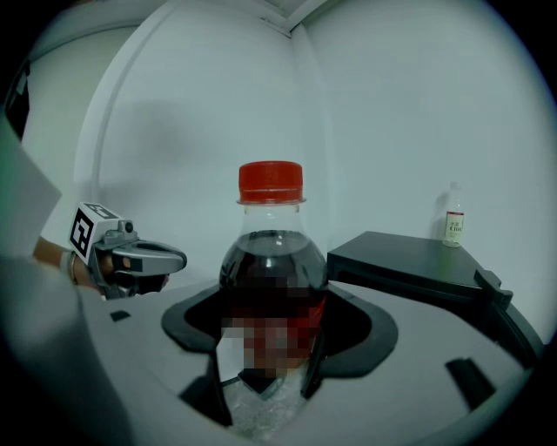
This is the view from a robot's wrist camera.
> What's the z-distance of point x=309, y=145 from the camera in inches? Number only.
26.0
> Pick the nearer of the red cap @ x=271, y=183 and point x=312, y=233.
red cap @ x=271, y=183
> How far off is point x=375, y=140 from whoever took this picture in inches? Number only.
17.2
> By how much does the camera's distance to point x=175, y=233 exceed its distance to point x=381, y=287 in inches? Number only.
6.4
> Compute the depth of point x=356, y=116 in camera coordinates. (Unit: inches) Number only.
18.5
> Straight-line distance, point x=312, y=233 to the red cap @ x=271, y=183 in inches? Number only.
26.6
> What's the depth of point x=235, y=101 in this frame in inches? Number only.
17.3
